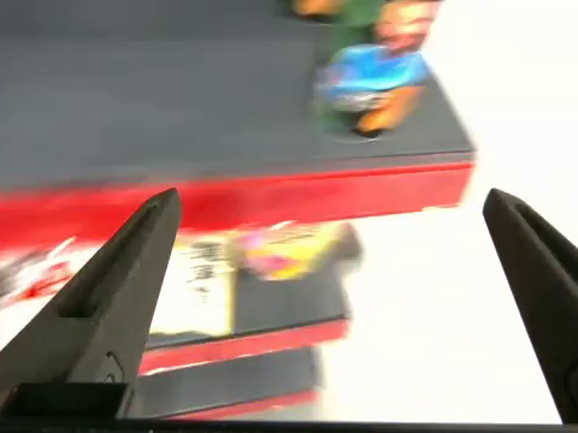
Out of the spot at column 417, row 254 and the spot at column 393, row 411, the one further from the camera is the spot at column 417, row 254.
The camera sees the spot at column 414, row 298 at a depth of 1233 millimetres.
Of the spot at column 503, row 235 and the spot at column 112, row 49, the one farther from the camera is the spot at column 112, row 49.
